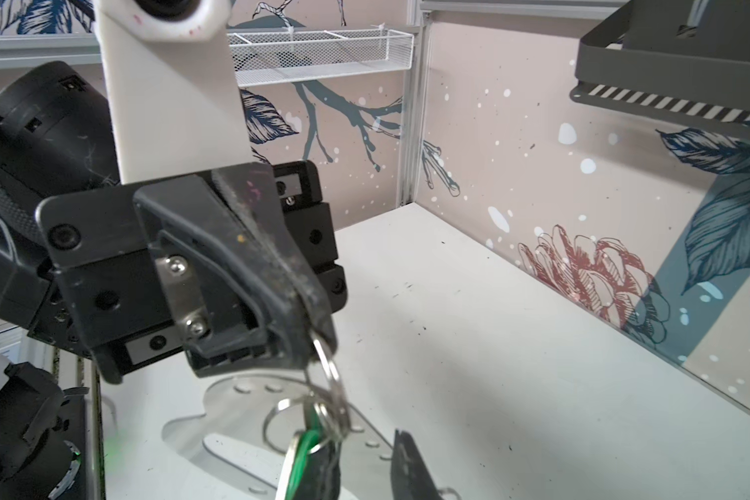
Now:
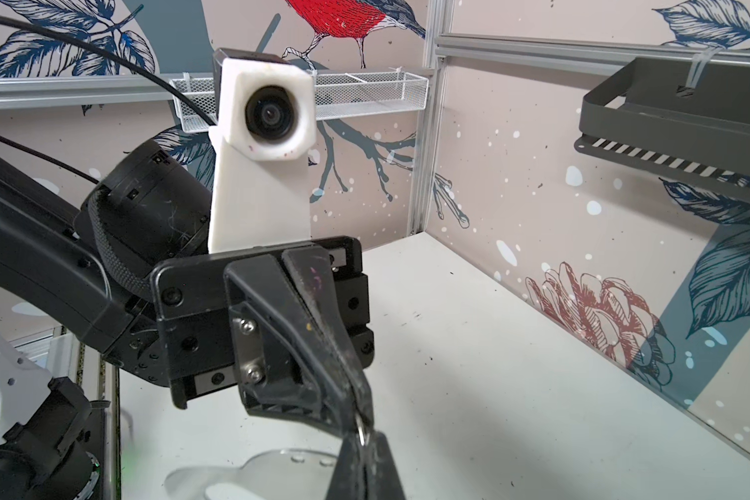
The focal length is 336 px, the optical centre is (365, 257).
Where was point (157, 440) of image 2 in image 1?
[141, 425]
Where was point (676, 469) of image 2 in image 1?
[672, 424]
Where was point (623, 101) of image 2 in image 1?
[620, 47]
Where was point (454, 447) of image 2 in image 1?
[450, 414]
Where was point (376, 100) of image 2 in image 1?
[359, 61]
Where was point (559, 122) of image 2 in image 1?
[552, 76]
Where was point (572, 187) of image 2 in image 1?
[566, 146]
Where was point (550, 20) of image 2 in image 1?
out of view
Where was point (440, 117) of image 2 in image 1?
[427, 79]
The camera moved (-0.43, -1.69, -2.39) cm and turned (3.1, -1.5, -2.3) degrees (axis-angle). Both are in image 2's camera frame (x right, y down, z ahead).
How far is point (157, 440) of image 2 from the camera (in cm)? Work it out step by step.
Match in image 1: (141, 425)
Lens distortion: small, but non-square pixels can throw off triangulation
Depth by eye ≈ 44.4 cm
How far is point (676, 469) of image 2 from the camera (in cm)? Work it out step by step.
Match in image 1: (672, 424)
Lens distortion: small, but non-square pixels can throw off triangulation
Depth by eye ≈ 43.0 cm
